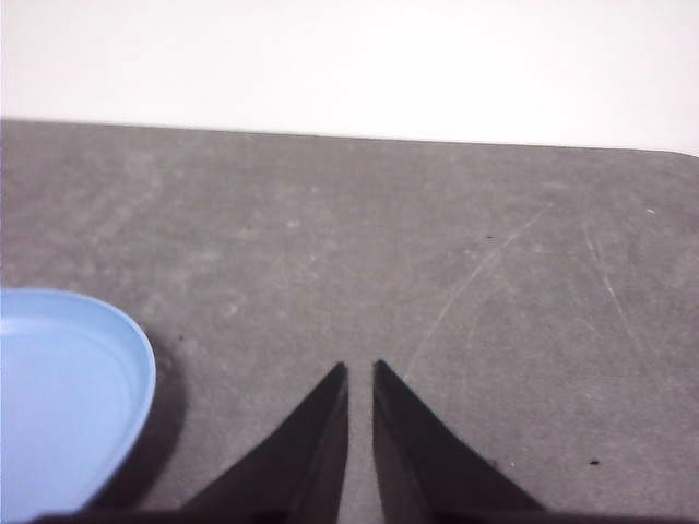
Which of the point at (323, 155) and the point at (309, 247) is at the front, depth-wise?
the point at (309, 247)
Kindly provide the distance between the point at (127, 154) and the blue plate seen at (61, 397).
40.3 cm
How far is the point at (30, 24) to the point at (641, 133)?
84.3 cm
